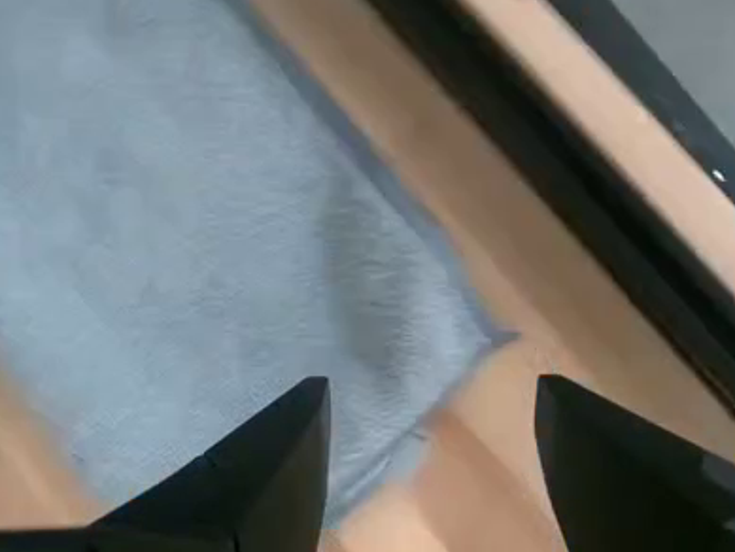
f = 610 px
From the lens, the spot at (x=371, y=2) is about 22.3 cm away.
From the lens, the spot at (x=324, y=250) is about 21.6 cm away.
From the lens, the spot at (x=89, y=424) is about 22.3 cm away.
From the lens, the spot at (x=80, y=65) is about 23.7 cm away.
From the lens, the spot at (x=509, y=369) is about 20.3 cm away.
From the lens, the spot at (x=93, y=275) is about 22.8 cm away.
